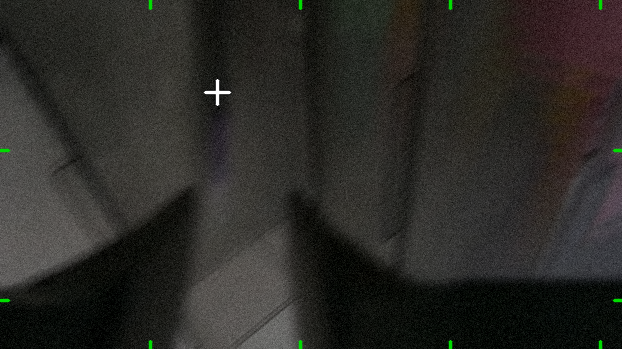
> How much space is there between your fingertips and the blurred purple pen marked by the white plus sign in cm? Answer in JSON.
{"result_cm": 8.8}
